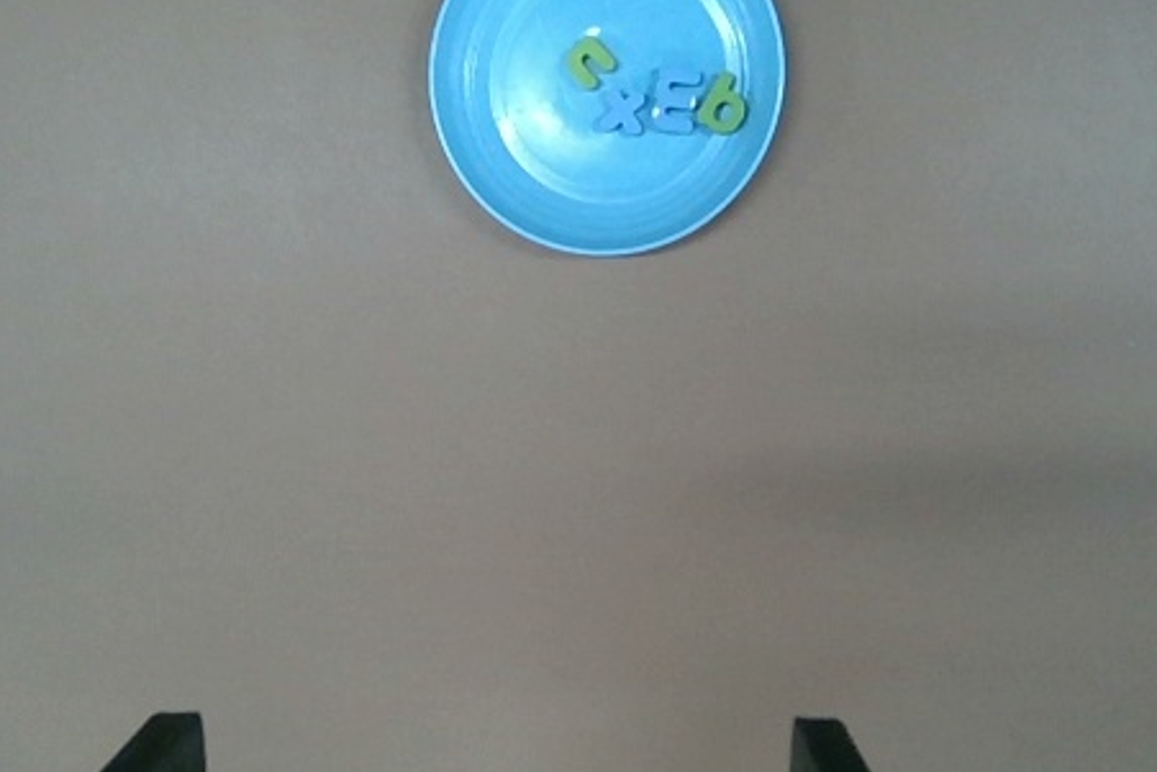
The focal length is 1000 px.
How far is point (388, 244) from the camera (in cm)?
60.6
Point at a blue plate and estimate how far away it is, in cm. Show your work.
Pixel: (504, 155)
Endpoints: (429, 71), (786, 71)
Span in the image = 786 − 429 = 357 px
Real span ≈ 20.1 cm
Distance from the camera = focal length × real span / span in the image = 1000 × 20.1 / 357 = 56.3 cm
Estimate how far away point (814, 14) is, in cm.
56.6
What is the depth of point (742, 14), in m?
0.554
